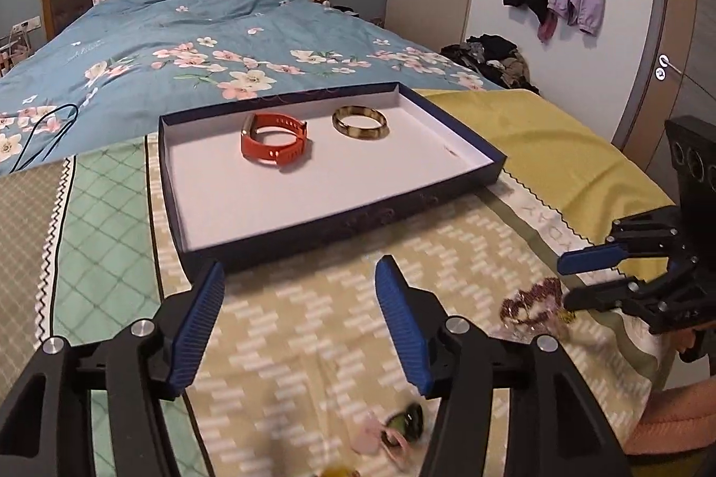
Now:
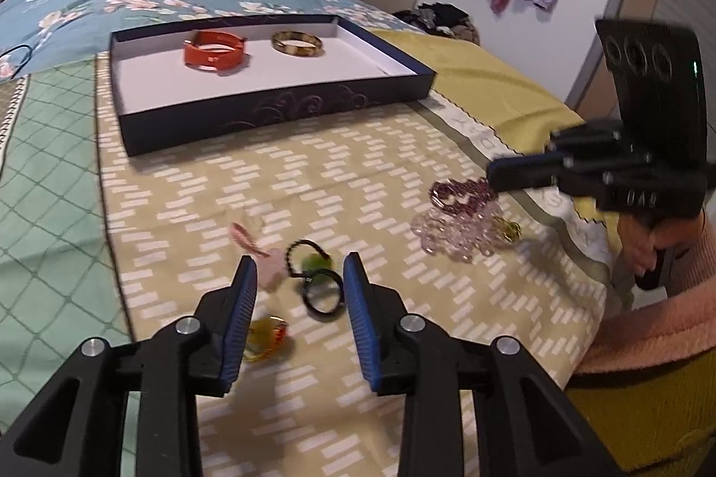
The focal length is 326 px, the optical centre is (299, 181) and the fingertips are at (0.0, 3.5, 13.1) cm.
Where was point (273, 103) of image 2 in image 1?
[345, 223]
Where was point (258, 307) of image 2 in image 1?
[332, 451]
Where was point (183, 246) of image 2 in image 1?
[258, 394]
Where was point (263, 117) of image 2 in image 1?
[333, 236]
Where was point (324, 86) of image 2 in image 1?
[398, 198]
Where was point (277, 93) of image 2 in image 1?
[350, 214]
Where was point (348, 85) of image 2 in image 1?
[422, 191]
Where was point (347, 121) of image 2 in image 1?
[418, 229]
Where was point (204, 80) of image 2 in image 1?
[266, 179]
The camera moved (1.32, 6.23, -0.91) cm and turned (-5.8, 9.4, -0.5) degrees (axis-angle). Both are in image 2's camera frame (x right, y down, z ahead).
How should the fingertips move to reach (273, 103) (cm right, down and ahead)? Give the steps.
Match in image 1: (345, 223)
Lens distortion: small
Corrected for the turn = (345, 223) rotated by (5.8, -9.4, 0.5) degrees = (291, 190)
Shift in y = 190 - 103 = 87 px
Pixels from centre = 190 - 181 = 9 px
Depth = (focal length * move down - pixels from centre * move ahead) / shift = (326 * 6.23 - 9 * (-0.91)) / 87 = (2030.98 - (-8.19)) / 87 = 2039.17 / 87 = 23.4 cm
Right of the camera = (x - centre x) * depth / focal length = (273 - 299) * 23.4 / 326 = -1.9 cm
Down from the camera = (y - centre y) * depth / focal length = (103 - 181) * 23.4 / 326 = -5.6 cm
From the fingertips = (right, down, depth) - fingertips = (-1.9, -5.6, 23.4) - (0.0, 3.5, 13.1) = (-1.9, -9.1, 10.3) cm
Is that point where the fingertips would close? no
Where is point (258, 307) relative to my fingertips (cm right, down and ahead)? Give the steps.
Match in image 1: (332, 451)
Lens distortion: too large to triangulate
Estimated depth ≈ 13.8 cm
Right of the camera ≈ -1.8 cm
Down from the camera ≈ 5.7 cm
From the fingertips = (right, down, depth) - fingertips = (-1.8, 5.7, 13.8) - (0.0, 3.5, 13.1) = (-1.8, 2.2, 0.7) cm
Is that point where the fingertips would close? no
